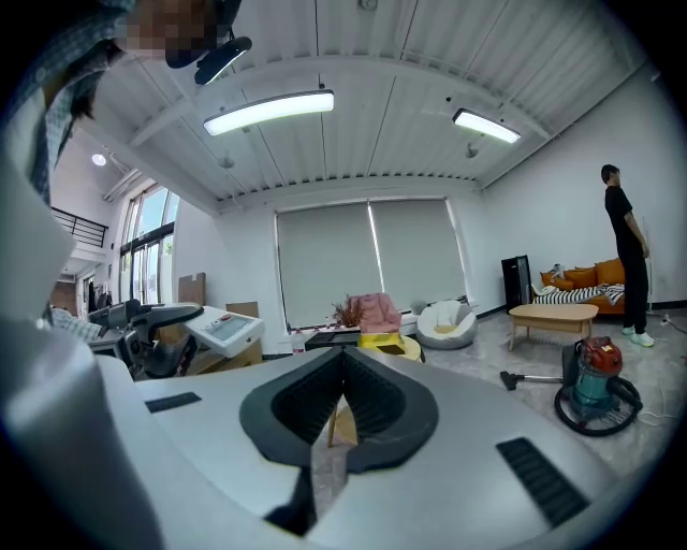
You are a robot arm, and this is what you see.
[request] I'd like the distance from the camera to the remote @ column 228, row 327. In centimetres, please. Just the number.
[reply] 17.1
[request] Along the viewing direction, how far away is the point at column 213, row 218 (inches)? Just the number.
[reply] 105.2
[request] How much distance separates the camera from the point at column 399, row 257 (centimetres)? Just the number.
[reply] 287.7
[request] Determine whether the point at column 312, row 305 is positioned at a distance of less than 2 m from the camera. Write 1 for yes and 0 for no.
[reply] 0
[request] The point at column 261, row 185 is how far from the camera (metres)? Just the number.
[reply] 2.495
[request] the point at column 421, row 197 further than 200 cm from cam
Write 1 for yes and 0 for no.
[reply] 1
